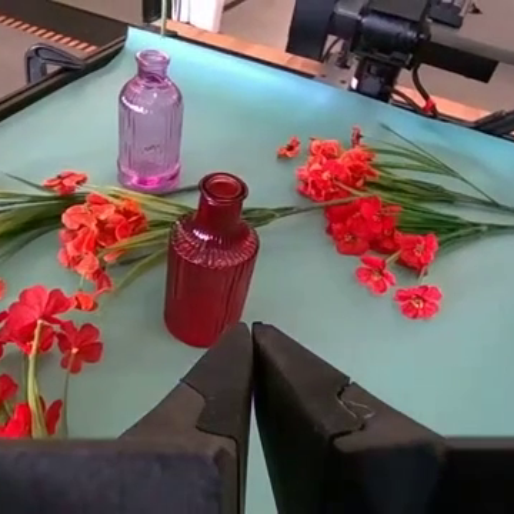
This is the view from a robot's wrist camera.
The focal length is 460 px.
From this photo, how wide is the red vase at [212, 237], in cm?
5 cm
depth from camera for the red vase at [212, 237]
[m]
0.29 m
